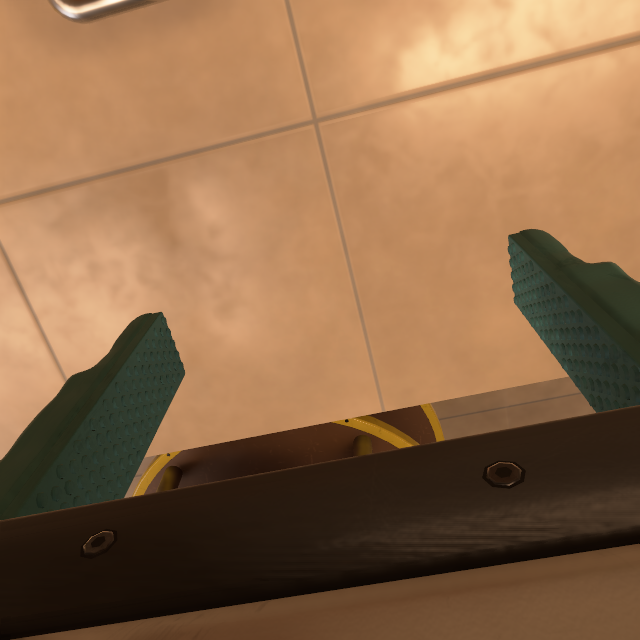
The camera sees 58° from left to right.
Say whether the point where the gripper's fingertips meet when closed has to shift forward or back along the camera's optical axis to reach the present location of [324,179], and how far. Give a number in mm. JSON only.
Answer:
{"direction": "forward", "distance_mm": 299}

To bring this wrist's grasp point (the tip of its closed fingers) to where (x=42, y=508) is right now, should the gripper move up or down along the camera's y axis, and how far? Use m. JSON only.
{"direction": "down", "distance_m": 0.040}

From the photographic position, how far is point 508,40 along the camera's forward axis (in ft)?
1.437

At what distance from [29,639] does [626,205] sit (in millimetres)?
531

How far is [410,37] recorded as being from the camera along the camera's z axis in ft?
1.440

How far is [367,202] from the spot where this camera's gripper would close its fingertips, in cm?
32.2

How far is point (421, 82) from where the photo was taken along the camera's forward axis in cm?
45.2

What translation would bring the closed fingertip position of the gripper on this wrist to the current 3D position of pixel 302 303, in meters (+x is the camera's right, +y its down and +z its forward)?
(-0.022, -0.011, 0.345)

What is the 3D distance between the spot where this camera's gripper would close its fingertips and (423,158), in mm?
327

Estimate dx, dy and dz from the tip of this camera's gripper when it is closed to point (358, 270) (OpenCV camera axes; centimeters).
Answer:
(2.9, -4.1, 33.1)

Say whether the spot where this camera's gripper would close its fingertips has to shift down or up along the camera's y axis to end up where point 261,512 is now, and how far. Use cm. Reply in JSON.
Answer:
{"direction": "down", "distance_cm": 2.7}

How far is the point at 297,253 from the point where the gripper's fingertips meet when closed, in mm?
331

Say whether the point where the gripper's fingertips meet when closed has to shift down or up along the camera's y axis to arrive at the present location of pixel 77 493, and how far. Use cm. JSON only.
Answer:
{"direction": "down", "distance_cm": 4.1}

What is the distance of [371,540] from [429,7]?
456mm

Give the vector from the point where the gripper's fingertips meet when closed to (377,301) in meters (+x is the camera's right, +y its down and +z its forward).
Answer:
(0.047, -0.013, 0.342)

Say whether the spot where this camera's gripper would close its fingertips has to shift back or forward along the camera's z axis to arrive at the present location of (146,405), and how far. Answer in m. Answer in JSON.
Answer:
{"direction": "back", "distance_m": 0.025}

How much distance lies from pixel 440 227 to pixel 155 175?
24.8 cm

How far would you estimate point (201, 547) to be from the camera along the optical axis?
0.067m

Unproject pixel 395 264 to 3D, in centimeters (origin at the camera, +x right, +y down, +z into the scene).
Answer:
(6.7, -5.0, 51.3)

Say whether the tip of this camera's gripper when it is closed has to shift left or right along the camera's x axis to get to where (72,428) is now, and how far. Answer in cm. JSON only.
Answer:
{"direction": "left", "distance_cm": 6.0}
